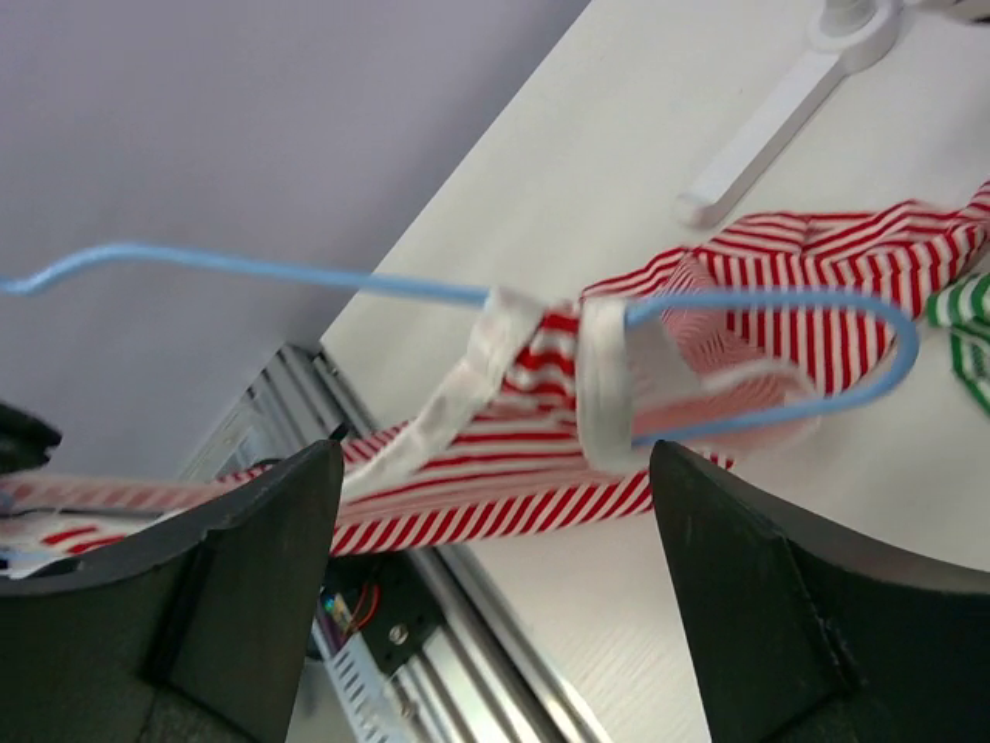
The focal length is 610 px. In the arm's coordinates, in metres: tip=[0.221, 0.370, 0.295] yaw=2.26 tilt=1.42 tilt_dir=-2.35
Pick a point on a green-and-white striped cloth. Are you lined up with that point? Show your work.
Green-and-white striped cloth: pixel (961, 308)
Where the gripper would land, going straight down: (757, 607)
Offset right in the image ≈ 0.144 m
Offset up in the image ≈ 0.138 m
Image right, in the arm's axes = (cos(yaw), sin(yaw)) = (cos(2.26), sin(2.26)) = (-0.636, 0.772)
Image up, in the arm's axes = (-sin(yaw), cos(yaw)) = (-0.772, -0.636)
Move = offset right × image right + offset up × image up = 0.144 × (-0.636, 0.772) + 0.138 × (-0.772, -0.636) = (-0.198, 0.023) m
Target = tip + move = (0.221, 0.370) + (-0.198, 0.023) = (0.023, 0.393) m
Length of the move = √((-0.198)² + 0.023²) = 0.199 m
Lined up (within 0.02 m)? 0.199 ≥ 0.02, so no
